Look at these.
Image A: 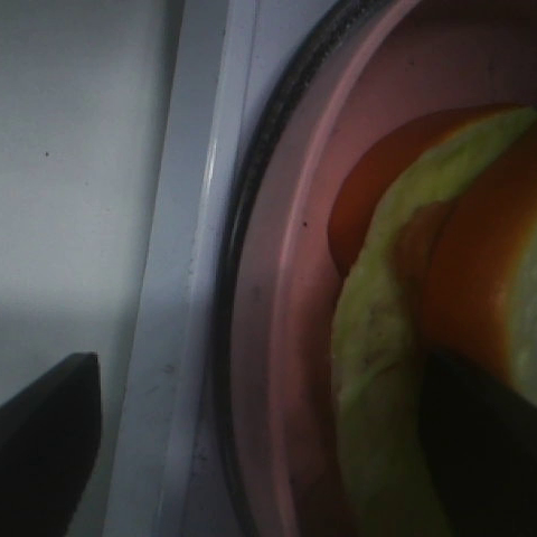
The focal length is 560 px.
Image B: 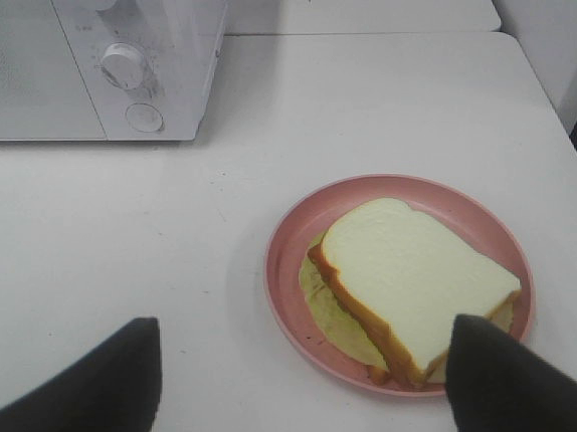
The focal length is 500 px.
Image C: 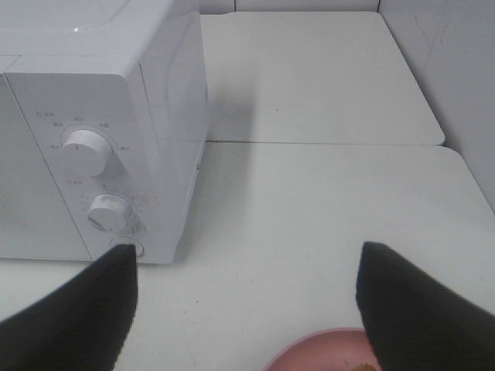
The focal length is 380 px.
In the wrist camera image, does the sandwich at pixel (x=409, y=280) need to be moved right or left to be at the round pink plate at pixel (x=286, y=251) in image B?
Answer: left
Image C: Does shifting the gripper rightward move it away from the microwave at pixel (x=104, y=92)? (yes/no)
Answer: yes
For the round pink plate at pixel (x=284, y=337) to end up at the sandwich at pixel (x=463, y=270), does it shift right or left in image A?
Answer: right
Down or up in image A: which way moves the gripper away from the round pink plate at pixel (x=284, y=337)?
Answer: down
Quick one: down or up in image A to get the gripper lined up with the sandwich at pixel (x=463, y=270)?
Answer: up
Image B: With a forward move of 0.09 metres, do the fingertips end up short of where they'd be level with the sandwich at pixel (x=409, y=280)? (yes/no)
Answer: yes
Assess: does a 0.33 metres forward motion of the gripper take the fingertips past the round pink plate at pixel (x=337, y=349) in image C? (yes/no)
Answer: yes
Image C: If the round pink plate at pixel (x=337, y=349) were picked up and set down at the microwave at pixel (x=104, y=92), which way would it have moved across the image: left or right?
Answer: left
